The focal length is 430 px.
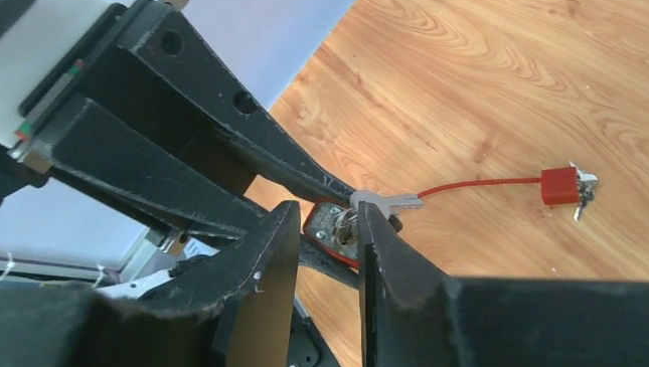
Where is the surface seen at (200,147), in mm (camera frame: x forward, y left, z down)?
(176, 50, -15)

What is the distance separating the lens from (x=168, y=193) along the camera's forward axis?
147 millimetres

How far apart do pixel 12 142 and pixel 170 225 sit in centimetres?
6.2

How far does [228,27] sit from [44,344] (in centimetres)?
64.8

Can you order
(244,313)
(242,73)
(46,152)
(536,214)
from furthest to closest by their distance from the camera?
(242,73) > (536,214) > (46,152) > (244,313)

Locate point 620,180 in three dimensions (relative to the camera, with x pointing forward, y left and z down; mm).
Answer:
(378, -268, -3)

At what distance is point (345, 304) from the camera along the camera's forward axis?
1.682ft

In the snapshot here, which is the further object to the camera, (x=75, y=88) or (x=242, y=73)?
(x=242, y=73)

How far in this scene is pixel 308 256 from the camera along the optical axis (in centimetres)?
16.4

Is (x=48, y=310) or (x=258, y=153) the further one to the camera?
(x=258, y=153)

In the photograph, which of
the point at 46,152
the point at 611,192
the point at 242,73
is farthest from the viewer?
the point at 242,73

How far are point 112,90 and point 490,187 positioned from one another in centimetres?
39.3

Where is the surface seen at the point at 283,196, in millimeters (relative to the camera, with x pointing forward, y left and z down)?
(618, 58, 18)

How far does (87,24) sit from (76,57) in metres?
0.011

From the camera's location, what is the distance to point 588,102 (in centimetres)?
41.1

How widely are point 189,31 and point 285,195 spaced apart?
479mm

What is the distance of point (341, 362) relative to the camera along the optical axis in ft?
1.629

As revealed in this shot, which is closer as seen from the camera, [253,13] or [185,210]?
[185,210]

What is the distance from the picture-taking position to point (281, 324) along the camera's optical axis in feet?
0.383

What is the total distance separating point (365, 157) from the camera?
553 millimetres

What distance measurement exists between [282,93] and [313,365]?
0.398 metres

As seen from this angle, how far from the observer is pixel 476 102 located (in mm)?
482

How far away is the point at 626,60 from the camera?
400 mm
